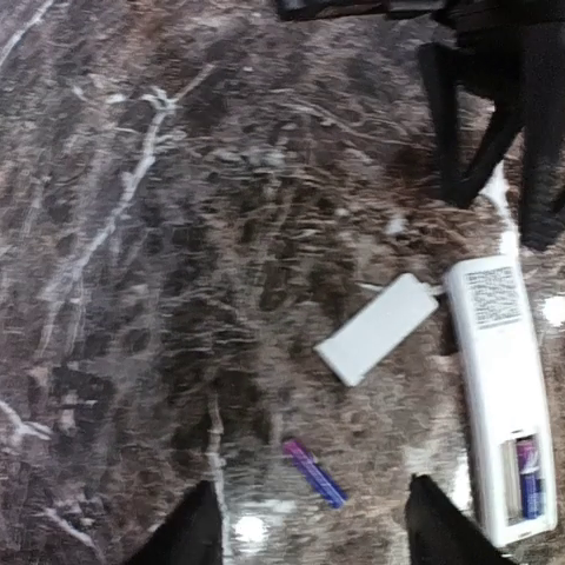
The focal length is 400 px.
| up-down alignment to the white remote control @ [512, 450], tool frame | 5.5 centimetres down |
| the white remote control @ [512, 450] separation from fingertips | 12.6 centimetres |
